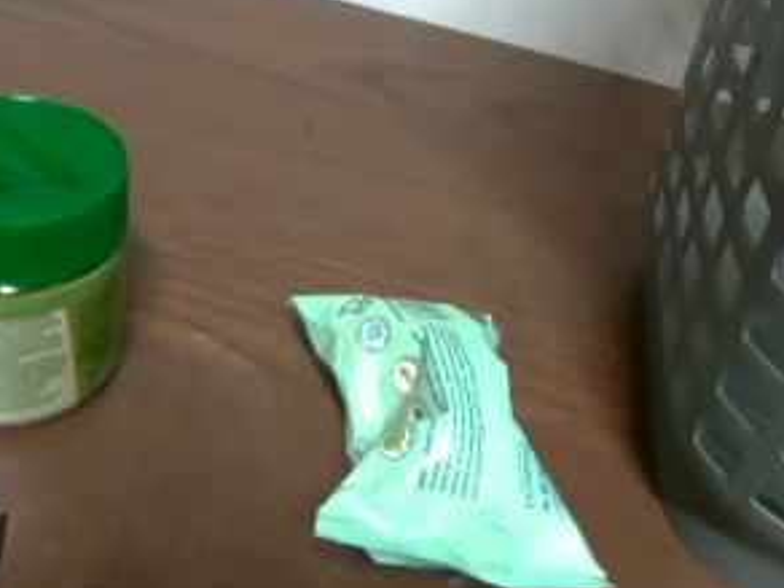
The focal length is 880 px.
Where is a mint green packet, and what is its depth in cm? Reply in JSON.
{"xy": [433, 444], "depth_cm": 24.6}
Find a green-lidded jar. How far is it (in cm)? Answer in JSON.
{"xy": [6, 259], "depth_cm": 22.9}
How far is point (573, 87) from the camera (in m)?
0.583
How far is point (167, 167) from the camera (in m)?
0.402
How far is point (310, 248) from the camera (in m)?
0.379
